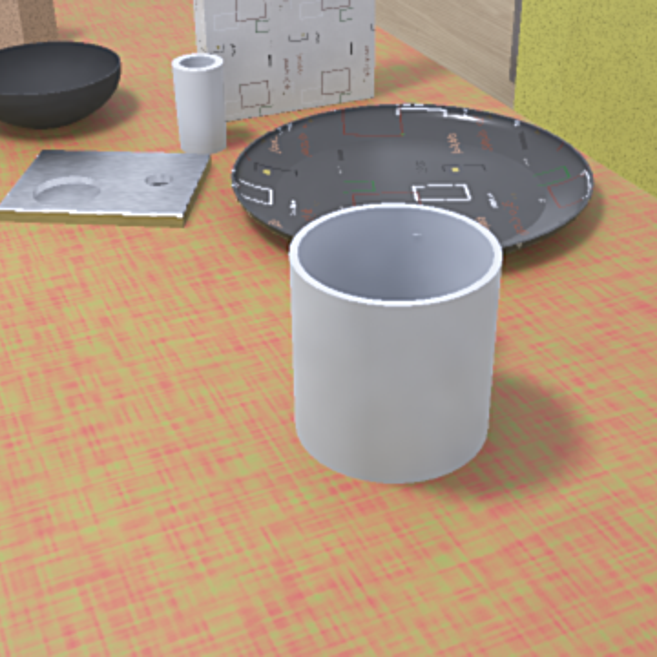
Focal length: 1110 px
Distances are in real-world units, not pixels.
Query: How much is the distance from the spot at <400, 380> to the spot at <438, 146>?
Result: 346 millimetres
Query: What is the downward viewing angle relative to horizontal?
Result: 33 degrees
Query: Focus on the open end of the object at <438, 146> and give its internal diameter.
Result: 216 millimetres
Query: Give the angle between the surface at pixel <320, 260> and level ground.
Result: 90 degrees
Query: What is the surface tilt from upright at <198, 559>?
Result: 90 degrees
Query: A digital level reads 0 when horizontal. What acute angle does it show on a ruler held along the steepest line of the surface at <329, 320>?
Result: 90 degrees
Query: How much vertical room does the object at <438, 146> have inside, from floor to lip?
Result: 14 millimetres
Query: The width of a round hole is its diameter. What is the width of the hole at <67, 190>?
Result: 42 millimetres
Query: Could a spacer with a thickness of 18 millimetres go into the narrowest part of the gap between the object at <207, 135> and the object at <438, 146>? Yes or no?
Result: yes
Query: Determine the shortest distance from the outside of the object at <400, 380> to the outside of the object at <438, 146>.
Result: 50 millimetres
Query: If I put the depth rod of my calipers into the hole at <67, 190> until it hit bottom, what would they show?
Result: 5 millimetres
